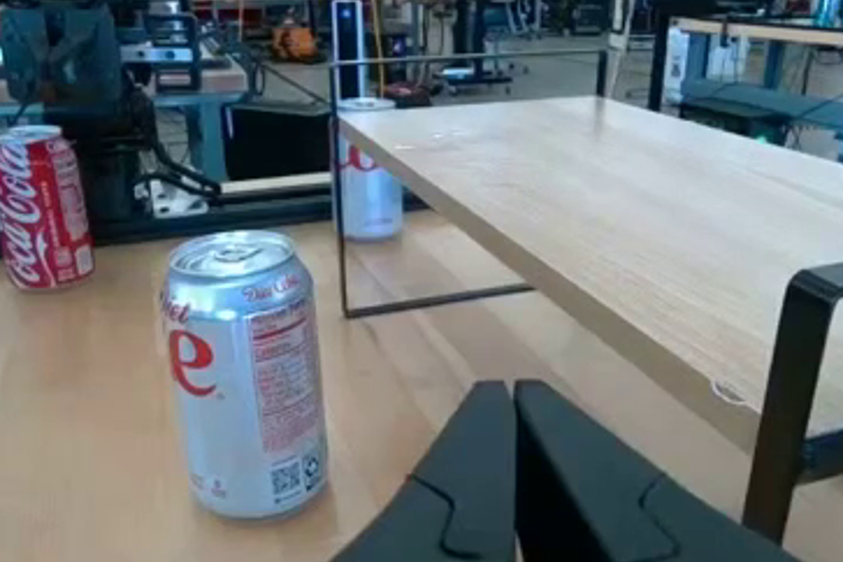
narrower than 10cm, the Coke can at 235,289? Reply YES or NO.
YES
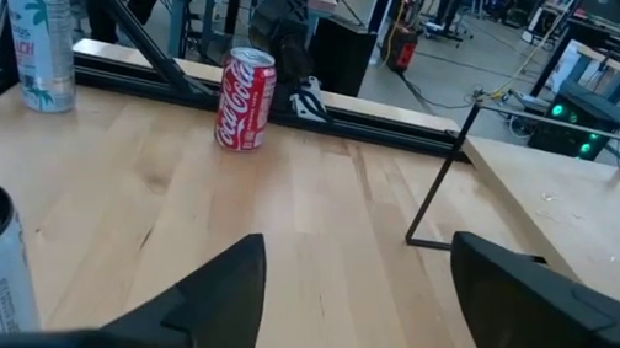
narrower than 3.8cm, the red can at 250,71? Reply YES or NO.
NO
